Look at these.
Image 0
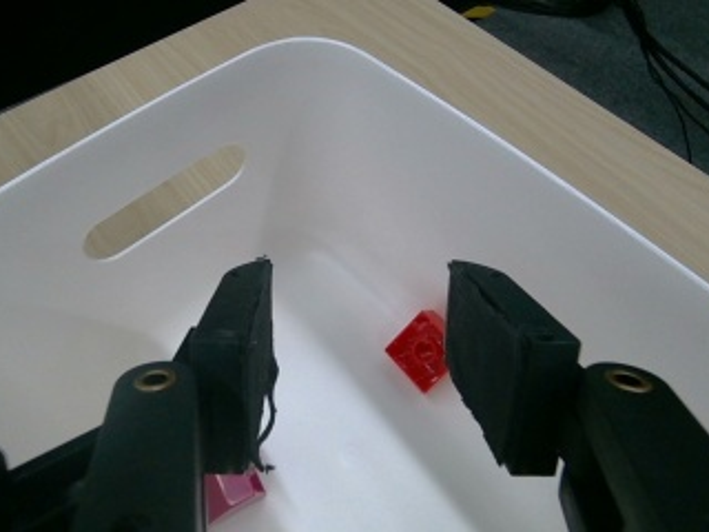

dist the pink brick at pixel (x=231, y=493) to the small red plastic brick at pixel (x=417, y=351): 11.6cm
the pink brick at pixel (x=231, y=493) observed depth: 22.4cm
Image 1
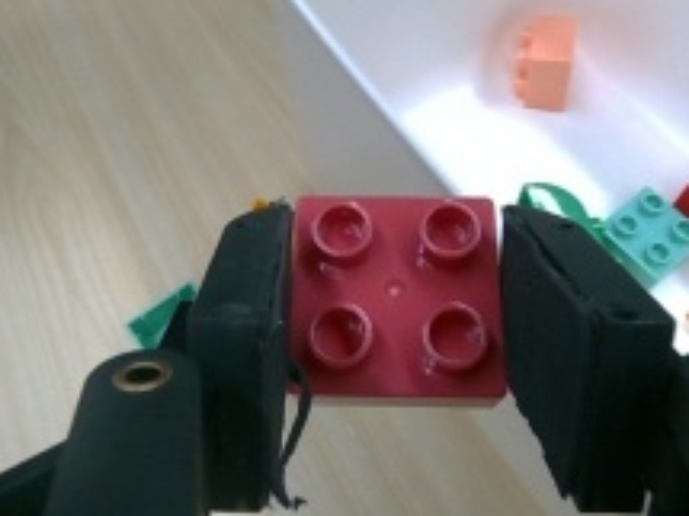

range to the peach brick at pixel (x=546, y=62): 31.1cm
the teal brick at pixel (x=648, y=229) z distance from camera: 28.4cm
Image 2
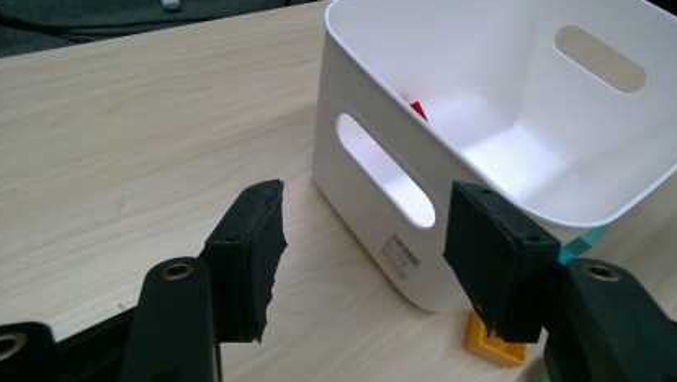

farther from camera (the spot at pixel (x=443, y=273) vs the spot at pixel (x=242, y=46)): The spot at pixel (x=242, y=46)
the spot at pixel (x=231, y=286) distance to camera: 7.5cm
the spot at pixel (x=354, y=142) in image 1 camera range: 20.6cm
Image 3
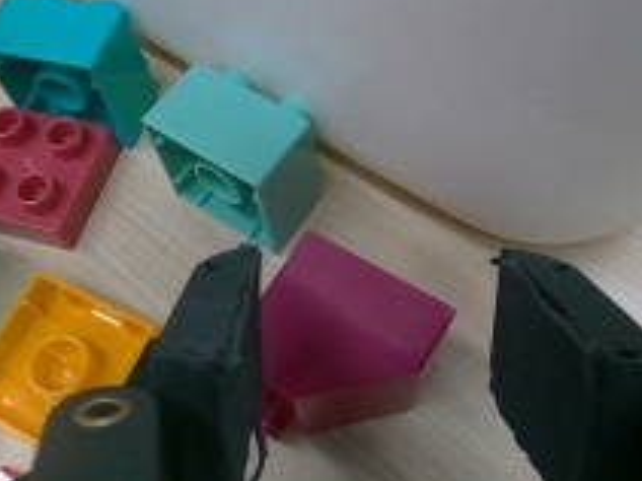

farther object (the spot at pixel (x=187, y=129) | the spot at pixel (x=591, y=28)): The spot at pixel (x=187, y=129)
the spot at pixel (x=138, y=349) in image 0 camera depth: 25.8cm
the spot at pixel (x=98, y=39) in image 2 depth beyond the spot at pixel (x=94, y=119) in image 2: 100.5cm
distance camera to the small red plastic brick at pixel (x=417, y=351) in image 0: 25.9cm
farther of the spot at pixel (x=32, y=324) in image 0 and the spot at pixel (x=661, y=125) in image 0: The spot at pixel (x=661, y=125) in image 0
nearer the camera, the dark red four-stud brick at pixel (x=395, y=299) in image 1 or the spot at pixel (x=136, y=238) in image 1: The dark red four-stud brick at pixel (x=395, y=299) in image 1
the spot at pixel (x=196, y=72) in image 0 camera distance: 40.1cm
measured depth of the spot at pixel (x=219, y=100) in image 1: 35.7cm
